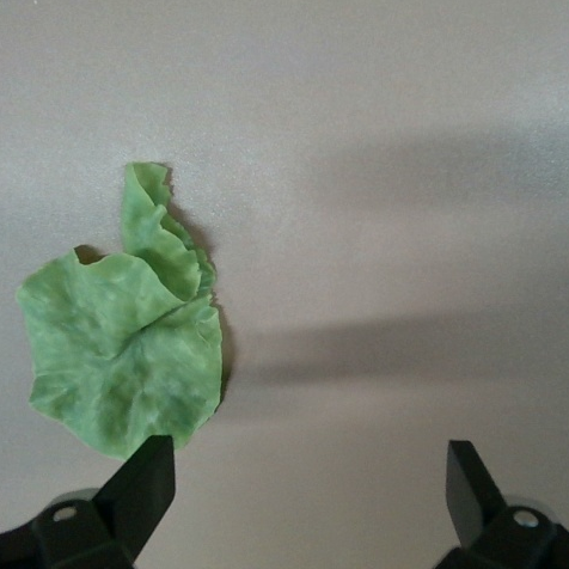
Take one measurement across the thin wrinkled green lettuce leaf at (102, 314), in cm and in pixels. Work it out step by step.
Physical span ≈ 9.1 cm
Edges: (26, 324), (210, 301)
Apparent span = √((210 − 26)² + (324 − 301)²) = 185 px
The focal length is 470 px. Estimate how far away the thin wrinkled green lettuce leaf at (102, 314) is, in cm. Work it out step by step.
Depth = focal length × physical span / apparent span = 470 × 9.1 / 185 = 23.1 cm
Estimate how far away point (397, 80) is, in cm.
20.6
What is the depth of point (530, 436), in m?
0.246
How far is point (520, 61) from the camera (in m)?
0.204
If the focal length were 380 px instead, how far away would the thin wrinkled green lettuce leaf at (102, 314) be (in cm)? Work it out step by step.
Depth = focal length × physical span / apparent span = 380 × 9.1 / 185 = 18.7 cm
